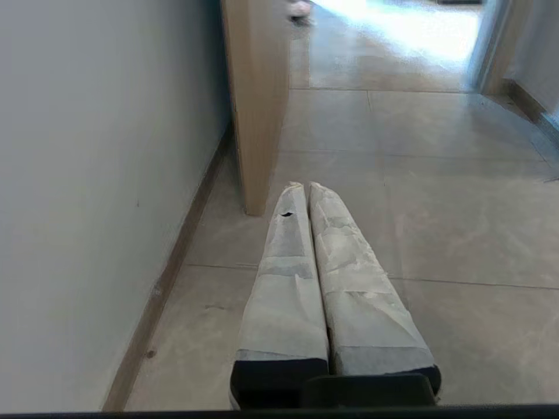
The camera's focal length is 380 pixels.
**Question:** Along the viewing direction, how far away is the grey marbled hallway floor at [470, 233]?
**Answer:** Roughly 44.8 in

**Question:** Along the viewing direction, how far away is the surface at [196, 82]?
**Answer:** Roughly 44.8 in

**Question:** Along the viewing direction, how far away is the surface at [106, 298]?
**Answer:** Roughly 27.3 in

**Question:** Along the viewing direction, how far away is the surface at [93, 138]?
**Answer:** Roughly 24.6 in

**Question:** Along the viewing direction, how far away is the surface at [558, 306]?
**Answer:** Roughly 36.8 in

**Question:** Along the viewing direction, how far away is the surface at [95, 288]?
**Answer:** Roughly 25.7 in

